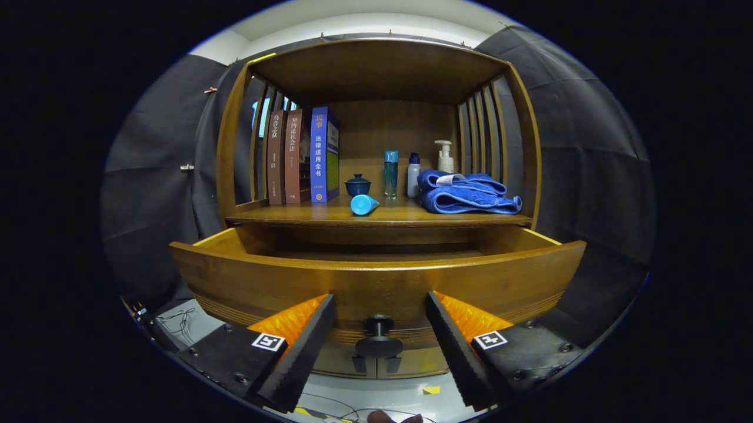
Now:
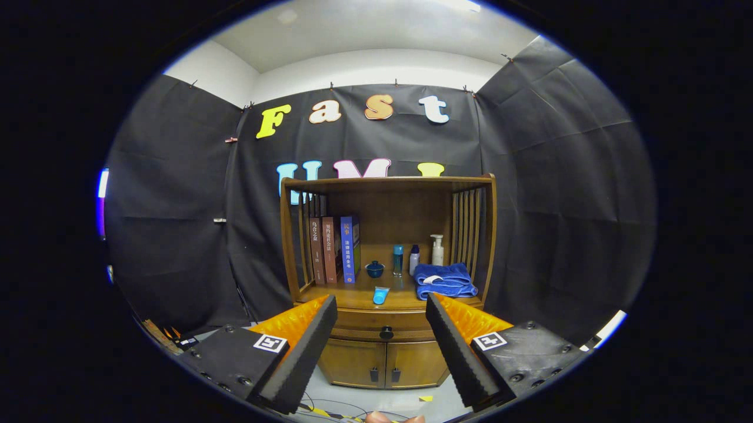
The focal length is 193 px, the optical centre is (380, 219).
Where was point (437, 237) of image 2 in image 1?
[445, 143]
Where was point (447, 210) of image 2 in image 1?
[453, 123]
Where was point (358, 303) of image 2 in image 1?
[329, 216]
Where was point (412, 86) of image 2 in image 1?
[407, 33]
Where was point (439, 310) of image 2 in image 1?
on the gripper
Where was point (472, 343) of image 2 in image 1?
on the gripper
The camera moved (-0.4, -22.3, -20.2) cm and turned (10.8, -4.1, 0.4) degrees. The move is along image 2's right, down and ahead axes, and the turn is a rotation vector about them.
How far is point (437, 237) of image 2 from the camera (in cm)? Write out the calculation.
In image 1: (445, 143)
Lens distortion: too large to triangulate
Depth ≈ 68.5 cm
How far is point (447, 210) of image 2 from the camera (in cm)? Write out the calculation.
In image 1: (453, 123)
Lens distortion: too large to triangulate
Depth ≈ 77.1 cm
